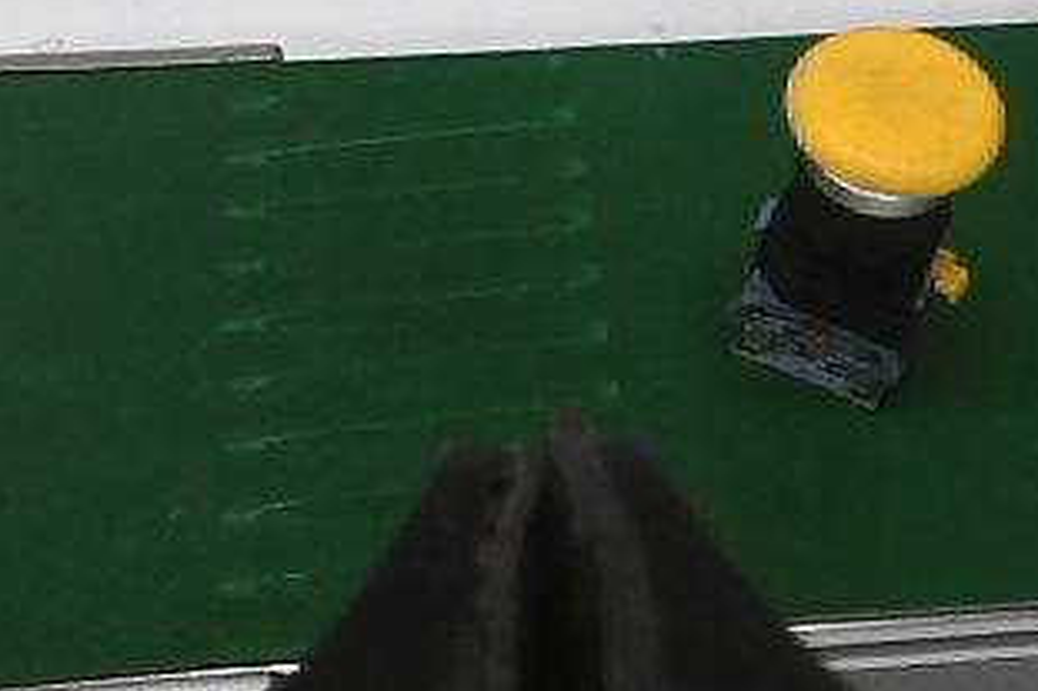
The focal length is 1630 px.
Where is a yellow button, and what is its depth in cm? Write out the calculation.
Position in the image: (896, 111)
Edge pixels: (789, 111), (1002, 111)
Span in the image = 1002 - 789 = 213 px
True span ≈ 3.7 cm
Depth = focal length * true span / span in the image = 1630 * 3.7 / 213 = 28.3 cm
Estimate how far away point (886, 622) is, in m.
0.31
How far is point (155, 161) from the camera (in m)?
0.37
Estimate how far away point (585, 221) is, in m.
0.36
